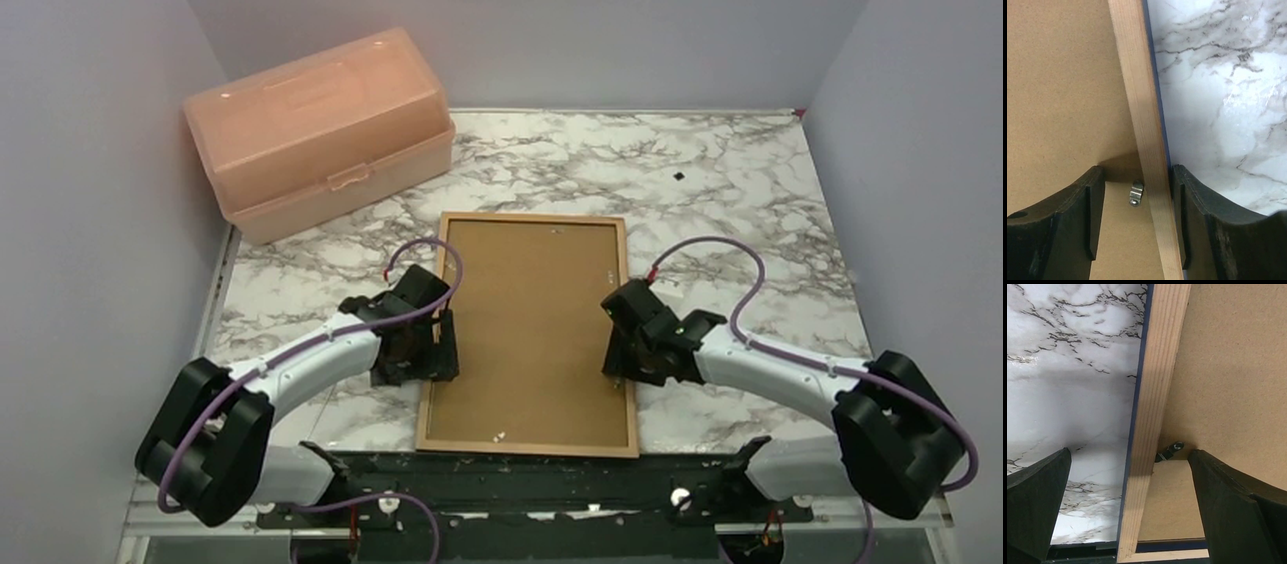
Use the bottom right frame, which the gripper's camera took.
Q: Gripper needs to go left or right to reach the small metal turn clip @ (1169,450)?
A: right
